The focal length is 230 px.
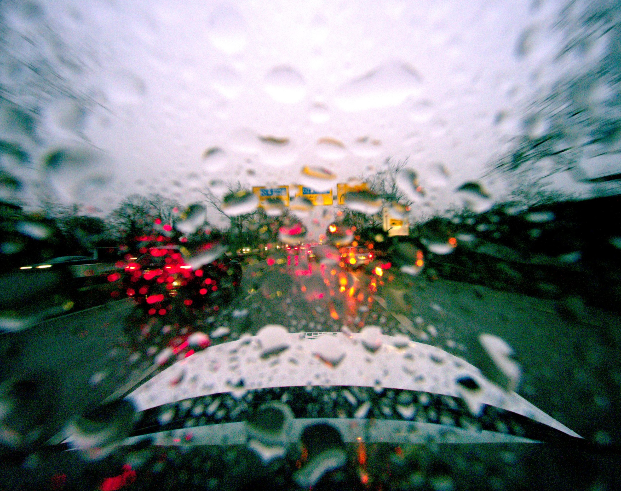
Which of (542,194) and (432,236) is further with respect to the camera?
(542,194)

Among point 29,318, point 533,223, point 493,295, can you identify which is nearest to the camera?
point 29,318

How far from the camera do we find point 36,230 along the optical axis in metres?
29.8

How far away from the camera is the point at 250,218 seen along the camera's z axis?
21.4 m

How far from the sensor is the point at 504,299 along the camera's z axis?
626 centimetres

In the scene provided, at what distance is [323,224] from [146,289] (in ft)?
57.5

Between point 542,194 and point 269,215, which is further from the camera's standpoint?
point 542,194

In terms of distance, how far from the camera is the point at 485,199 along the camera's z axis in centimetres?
2929

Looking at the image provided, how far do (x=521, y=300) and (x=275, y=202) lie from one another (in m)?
18.6

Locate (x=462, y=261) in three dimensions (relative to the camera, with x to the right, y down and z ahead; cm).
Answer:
(689, 79, 1088)

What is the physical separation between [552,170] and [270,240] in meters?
20.0

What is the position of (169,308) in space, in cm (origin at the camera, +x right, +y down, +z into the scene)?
(-326, 142, 519)

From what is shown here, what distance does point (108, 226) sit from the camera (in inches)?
1561

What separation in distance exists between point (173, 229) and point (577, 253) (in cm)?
6206

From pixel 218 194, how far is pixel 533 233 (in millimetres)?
22153

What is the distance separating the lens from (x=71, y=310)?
19.0ft

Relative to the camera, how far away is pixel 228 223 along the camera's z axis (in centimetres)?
2124

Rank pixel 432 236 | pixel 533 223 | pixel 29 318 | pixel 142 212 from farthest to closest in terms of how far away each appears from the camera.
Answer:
pixel 142 212
pixel 432 236
pixel 533 223
pixel 29 318

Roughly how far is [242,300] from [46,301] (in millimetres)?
5535

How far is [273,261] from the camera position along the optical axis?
71.4ft

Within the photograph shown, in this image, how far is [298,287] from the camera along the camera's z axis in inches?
846

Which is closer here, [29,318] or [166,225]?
[29,318]

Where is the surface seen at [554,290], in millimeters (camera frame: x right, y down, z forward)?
(6977, 1341, 6759)
